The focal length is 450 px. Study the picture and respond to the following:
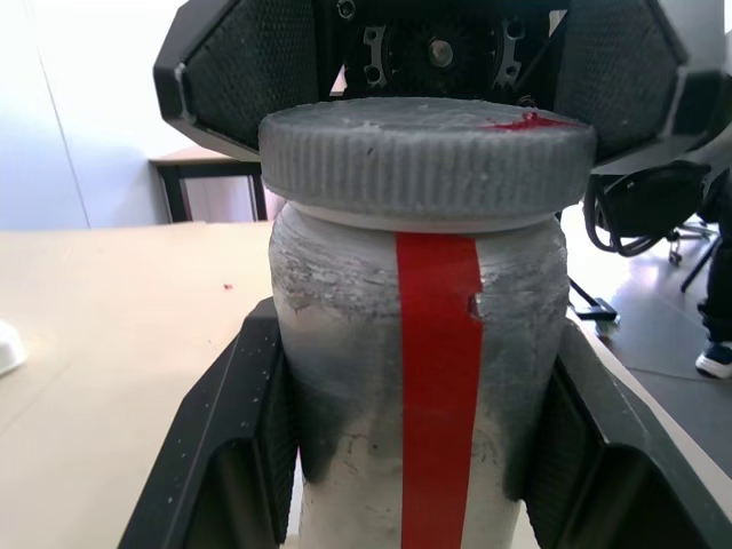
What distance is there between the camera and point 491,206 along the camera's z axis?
0.05 m

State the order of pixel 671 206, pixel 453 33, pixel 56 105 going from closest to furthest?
pixel 453 33 → pixel 671 206 → pixel 56 105

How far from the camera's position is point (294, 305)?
0.06 metres

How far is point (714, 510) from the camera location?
0.05 m

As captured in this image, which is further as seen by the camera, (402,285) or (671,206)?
(671,206)

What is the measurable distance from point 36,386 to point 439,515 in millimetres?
346

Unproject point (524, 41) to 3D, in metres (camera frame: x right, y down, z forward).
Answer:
(0.035, -0.052, 0.100)

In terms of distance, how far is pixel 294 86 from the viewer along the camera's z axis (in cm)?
8.0

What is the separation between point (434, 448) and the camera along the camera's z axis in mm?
63

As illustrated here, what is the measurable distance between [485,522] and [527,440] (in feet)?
0.05

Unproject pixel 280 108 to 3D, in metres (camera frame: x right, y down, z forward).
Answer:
(-0.015, -0.028, 0.075)

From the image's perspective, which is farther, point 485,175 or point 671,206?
point 671,206

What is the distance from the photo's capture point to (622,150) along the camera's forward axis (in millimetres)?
61

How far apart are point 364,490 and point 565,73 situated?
0.08m

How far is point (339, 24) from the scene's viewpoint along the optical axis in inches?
3.92

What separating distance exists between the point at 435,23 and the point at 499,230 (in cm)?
6.8

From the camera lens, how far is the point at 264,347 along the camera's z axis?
0.07m

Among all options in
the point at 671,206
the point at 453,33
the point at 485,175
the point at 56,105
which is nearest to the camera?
the point at 485,175

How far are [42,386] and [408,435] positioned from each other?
0.34 metres

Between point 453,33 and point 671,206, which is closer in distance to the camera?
point 453,33

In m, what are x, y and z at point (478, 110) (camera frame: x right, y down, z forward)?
(0.017, -0.026, 0.070)

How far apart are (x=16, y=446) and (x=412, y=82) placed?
0.987 ft

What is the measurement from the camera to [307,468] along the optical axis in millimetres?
78
